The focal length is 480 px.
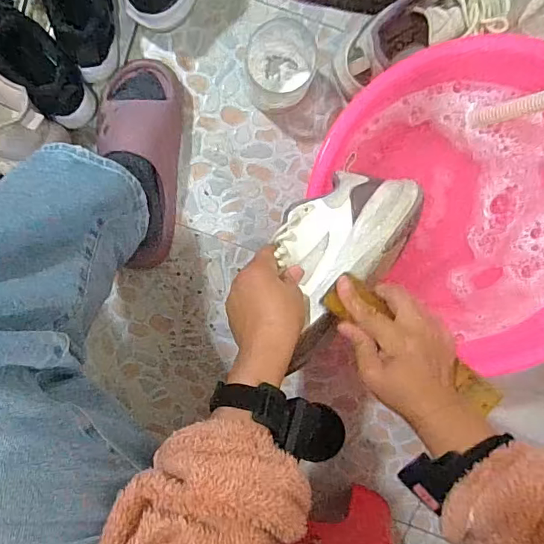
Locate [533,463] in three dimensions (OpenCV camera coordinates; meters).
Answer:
(0.183, 0.138, 0.358)

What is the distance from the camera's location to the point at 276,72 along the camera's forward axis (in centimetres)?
64.3

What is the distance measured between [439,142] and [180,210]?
33.3 cm

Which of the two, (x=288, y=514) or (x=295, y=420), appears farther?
(x=295, y=420)

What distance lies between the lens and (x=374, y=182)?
1.707ft

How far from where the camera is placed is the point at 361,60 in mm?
566

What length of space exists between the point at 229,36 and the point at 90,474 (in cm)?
55.8

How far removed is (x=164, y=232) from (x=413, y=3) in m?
0.384

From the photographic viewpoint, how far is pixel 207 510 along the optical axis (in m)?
0.292

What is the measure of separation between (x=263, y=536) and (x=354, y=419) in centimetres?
40.9

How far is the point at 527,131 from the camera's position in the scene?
61.3 cm

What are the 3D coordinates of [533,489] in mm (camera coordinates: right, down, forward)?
(177, 151, 346)

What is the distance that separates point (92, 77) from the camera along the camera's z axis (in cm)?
61.3

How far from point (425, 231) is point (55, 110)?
0.469 meters

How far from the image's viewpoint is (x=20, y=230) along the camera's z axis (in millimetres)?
370

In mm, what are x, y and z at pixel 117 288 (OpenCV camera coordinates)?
(-221, 24, 659)

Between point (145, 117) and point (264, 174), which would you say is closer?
point (145, 117)

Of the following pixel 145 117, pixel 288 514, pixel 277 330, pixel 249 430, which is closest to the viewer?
pixel 288 514

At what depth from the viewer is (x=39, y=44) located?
543mm

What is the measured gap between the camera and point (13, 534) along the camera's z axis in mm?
258

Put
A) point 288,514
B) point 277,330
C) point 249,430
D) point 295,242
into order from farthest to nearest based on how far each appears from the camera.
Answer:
point 295,242
point 277,330
point 249,430
point 288,514

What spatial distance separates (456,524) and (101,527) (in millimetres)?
263

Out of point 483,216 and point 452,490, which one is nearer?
point 452,490
